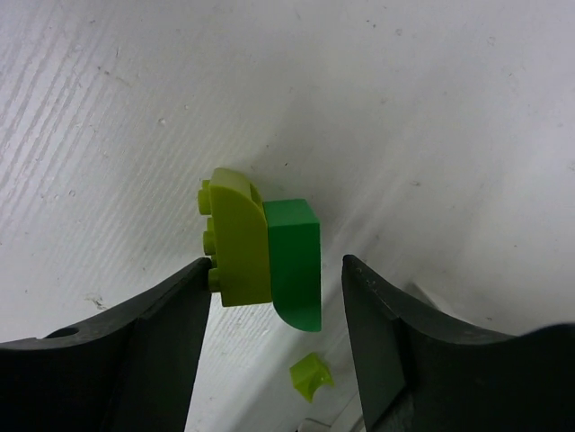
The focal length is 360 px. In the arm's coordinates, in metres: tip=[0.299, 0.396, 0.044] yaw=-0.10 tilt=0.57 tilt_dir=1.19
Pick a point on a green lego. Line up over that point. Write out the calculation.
Green lego: at (292, 220)
Where the gripper would land: (276, 264)
Error right in the picture ≈ 0.004 m
Error up in the picture ≈ 0.024 m
Picture right, in the arm's axes = (cos(yaw), sin(yaw)) = (cos(-0.10), sin(-0.10)) = (0.995, -0.100)
Picture up, in the arm's axes = (-sin(yaw), cos(yaw)) = (0.100, 0.995)
Move = error right * picture right + error up * picture up = 0.004 * (0.995, -0.100) + 0.024 * (0.100, 0.995) = (0.006, 0.023) m
New position = tip + move = (0.299, 0.396) + (0.006, 0.023) = (0.305, 0.419) m
Distance to move = sqrt(0.006^2 + 0.023^2) = 0.024 m
Lined up already (within 0.02 m)? 0.024 >= 0.02, so no
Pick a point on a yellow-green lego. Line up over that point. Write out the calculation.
Yellow-green lego: at (236, 233)
Where the gripper would land: (276, 264)
Error right in the picture ≈ -0.016 m
Error up in the picture ≈ 0.022 m
Picture right, in the arm's axes = (cos(yaw), sin(yaw)) = (cos(-0.10), sin(-0.10)) = (0.995, -0.100)
Picture up, in the arm's axes = (-sin(yaw), cos(yaw)) = (0.100, 0.995)
Move = error right * picture right + error up * picture up = -0.016 * (0.995, -0.100) + 0.022 * (0.100, 0.995) = (-0.014, 0.023) m
New position = tip + move = (0.299, 0.396) + (-0.014, 0.023) = (0.285, 0.419) m
Distance to move = sqrt((-0.014)^2 + 0.023^2) = 0.027 m
Lined up already (within 0.02 m)? 0.027 >= 0.02, so no
